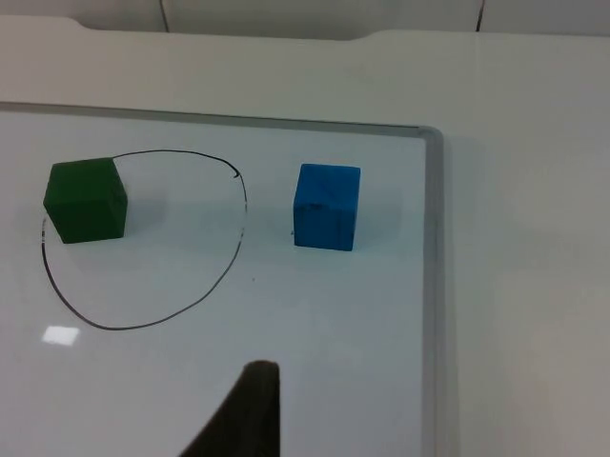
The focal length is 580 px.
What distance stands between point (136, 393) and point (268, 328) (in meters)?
0.101

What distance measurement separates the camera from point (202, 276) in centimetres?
46.6

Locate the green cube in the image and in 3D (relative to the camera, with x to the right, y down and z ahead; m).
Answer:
[86,200], at (-0.170, -0.035, 0.457)

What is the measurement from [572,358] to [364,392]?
149 millimetres

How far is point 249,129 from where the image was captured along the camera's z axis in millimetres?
587

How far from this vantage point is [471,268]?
1.530 ft

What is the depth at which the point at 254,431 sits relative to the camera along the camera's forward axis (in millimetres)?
89

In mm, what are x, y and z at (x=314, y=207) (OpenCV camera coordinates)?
(8, -29, 443)

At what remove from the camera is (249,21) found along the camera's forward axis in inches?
29.43

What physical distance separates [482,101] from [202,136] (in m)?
0.293

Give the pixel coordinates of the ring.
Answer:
[115,328]

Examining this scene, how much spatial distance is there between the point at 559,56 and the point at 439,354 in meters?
0.430

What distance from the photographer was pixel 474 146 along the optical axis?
566 mm

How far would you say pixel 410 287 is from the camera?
17.76 inches

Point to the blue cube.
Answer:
(326, 206)

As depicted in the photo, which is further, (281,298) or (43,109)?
(43,109)

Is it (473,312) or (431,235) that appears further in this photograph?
(431,235)

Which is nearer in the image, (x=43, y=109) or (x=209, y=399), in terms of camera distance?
(x=209, y=399)

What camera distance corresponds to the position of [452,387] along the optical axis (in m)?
0.397

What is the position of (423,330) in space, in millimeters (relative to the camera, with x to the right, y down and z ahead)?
(88, 63, 425)
